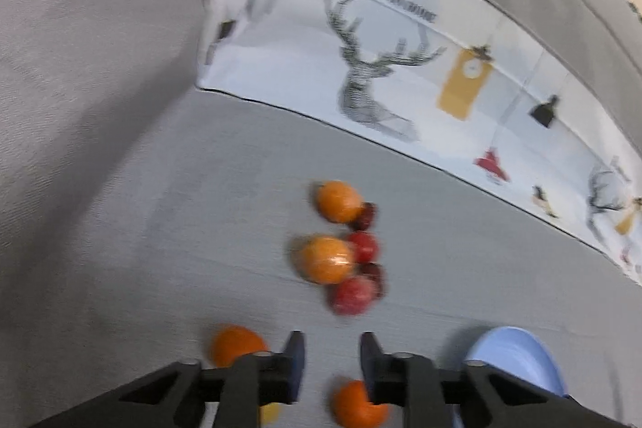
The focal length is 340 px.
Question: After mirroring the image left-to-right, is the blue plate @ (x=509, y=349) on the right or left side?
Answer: Left.

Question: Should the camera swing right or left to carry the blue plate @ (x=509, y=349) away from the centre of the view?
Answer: Left.

